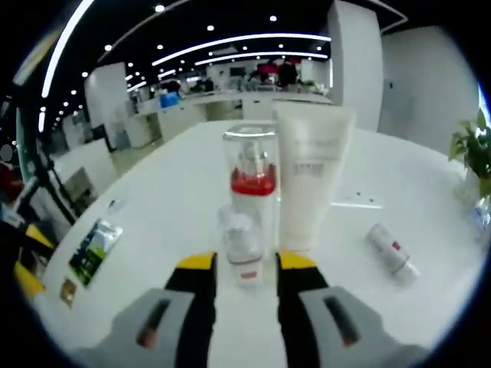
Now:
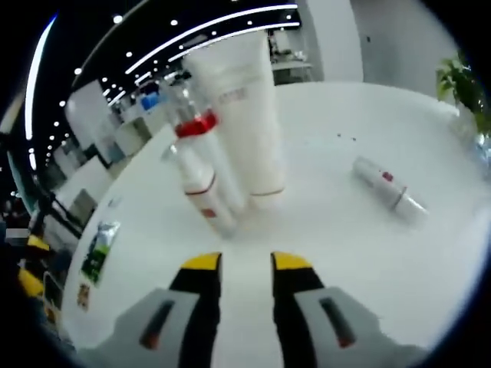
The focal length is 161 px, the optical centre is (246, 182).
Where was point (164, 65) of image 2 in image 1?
[190, 67]
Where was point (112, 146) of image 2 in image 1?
[121, 133]
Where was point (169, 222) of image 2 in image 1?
[181, 251]
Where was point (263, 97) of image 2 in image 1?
[332, 176]
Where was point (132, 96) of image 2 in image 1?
[151, 89]
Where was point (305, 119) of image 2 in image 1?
hidden
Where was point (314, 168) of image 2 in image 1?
[334, 226]
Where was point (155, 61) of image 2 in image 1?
[182, 61]
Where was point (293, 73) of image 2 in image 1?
hidden
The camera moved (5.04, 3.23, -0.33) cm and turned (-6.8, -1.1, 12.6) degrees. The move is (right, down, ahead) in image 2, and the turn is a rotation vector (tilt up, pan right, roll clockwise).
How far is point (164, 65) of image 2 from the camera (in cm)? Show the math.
Match in image 1: (190, 67)
Lens distortion: too large to triangulate
Estimated depth ≈ 349.5 cm
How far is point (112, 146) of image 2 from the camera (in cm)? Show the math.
Match in image 1: (121, 133)
Lens distortion: too large to triangulate
Estimated depth ≈ 284.1 cm
